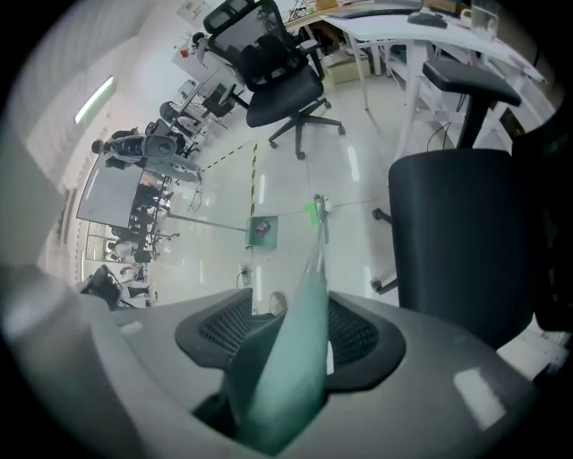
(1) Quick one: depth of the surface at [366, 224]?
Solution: 73.3 cm.
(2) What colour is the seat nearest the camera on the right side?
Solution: Black
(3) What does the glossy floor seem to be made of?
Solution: It seems to be made of smooth, shiny tiles.
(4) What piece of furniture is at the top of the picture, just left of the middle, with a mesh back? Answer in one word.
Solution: Chair
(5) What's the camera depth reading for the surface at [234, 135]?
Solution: 166.2 cm.
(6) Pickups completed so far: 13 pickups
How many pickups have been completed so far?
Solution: 13 pickups have been completed so far.
